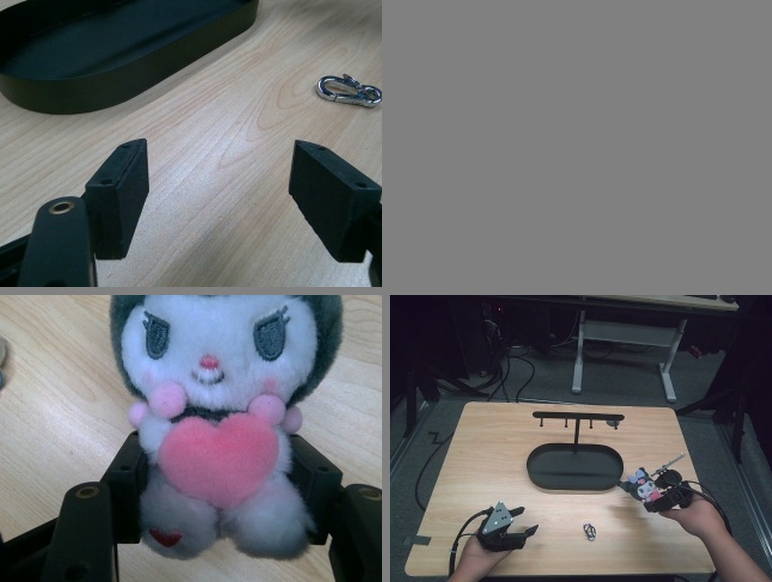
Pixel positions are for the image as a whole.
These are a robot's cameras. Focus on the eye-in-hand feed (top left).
What's the straight distance from the small silver snap clip @ x=351, y=91 over to the spot at x=49, y=72 (mm)? Tell me briefly.
Approximately 251 millimeters.

What's the camera's distance to the small silver snap clip @ x=351, y=91 (mm)? Tell me briefly.
Around 203 millimeters.

what is the distance from camera to the spot at x=31, y=88 minus the distance to the spot at x=328, y=224
Answer in mm. Tell me briefly.
The spot at x=31, y=88 is farther by 101 millimeters.

What is the distance between the camera and the spot at x=4, y=27 (mm)? Tell me briefly.
Somewhere near 232 millimeters.

What is the direct line distance between the spot at x=254, y=19 and the spot at x=4, y=27 (mm)? Tell me briefly.
Close to 247 millimeters.

